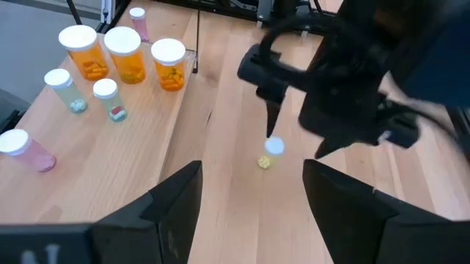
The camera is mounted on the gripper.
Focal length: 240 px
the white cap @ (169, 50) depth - 32.1cm
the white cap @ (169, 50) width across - 4.4cm
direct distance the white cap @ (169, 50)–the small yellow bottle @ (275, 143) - 19.2cm
